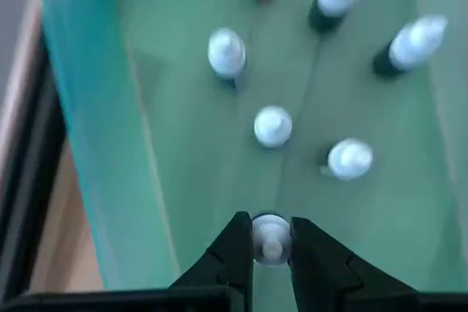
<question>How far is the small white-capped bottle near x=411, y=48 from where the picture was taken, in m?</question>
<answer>approx. 0.139 m</answer>
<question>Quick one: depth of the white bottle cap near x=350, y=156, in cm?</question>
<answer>approx. 13.9 cm</answer>
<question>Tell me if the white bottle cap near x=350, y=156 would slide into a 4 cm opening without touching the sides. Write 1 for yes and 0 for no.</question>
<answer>1</answer>
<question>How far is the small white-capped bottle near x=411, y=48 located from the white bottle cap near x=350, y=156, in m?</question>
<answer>approx. 0.057 m</answer>
